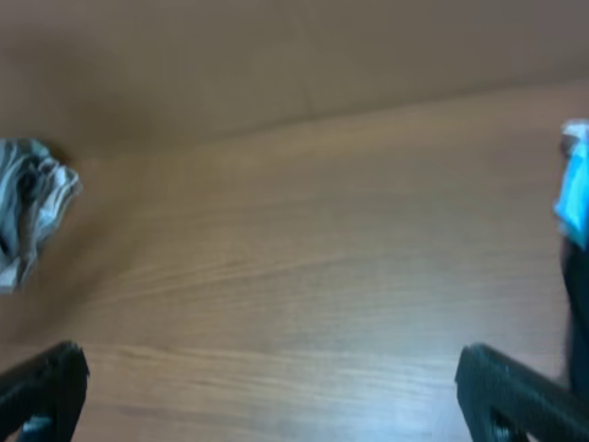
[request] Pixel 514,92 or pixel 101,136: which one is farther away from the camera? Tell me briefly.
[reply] Pixel 101,136, by depth.
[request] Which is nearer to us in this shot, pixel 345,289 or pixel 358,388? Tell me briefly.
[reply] Should be pixel 358,388.
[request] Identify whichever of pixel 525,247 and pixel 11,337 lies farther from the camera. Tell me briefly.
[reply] Pixel 11,337.
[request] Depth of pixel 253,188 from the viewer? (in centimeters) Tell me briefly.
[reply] 61.6 centimeters, roughly.
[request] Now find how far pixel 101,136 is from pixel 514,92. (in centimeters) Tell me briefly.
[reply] ~68.9 centimeters
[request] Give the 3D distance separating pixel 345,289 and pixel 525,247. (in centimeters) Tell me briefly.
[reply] The distance is about 20.5 centimeters.
